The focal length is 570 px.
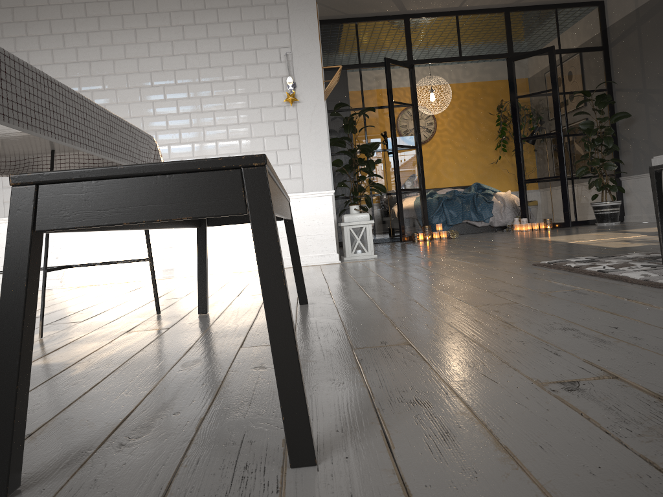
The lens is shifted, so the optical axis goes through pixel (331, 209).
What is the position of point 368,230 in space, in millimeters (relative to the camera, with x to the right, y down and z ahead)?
(320, 183, 4916)

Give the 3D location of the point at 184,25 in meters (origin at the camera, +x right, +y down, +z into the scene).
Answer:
(-1.19, -1.50, 4.66)

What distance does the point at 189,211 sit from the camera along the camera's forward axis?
0.87m

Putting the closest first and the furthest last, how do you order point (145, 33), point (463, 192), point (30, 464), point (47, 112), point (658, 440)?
point (658, 440)
point (30, 464)
point (47, 112)
point (145, 33)
point (463, 192)

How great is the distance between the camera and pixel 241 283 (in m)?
3.62

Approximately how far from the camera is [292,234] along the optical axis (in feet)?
7.84

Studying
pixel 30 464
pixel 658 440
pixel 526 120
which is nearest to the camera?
pixel 658 440

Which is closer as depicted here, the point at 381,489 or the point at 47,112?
the point at 381,489

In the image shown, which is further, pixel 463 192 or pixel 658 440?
pixel 463 192

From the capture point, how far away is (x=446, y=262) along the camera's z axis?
3.90 meters

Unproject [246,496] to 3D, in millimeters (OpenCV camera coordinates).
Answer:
(-110, 369, 737)

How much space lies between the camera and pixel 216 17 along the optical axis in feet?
15.3

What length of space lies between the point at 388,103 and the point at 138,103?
11.1ft

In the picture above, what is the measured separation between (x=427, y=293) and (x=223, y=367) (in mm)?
1233

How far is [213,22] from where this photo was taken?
4669 millimetres

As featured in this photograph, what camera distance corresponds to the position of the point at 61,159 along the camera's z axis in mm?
2505

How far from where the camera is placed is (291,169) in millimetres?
4666

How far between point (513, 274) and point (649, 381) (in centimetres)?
188

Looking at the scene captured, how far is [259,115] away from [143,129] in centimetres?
94

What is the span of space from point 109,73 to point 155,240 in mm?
1395

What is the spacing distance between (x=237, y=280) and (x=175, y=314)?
140cm

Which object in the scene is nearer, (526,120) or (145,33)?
(145,33)

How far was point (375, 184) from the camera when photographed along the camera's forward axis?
704cm
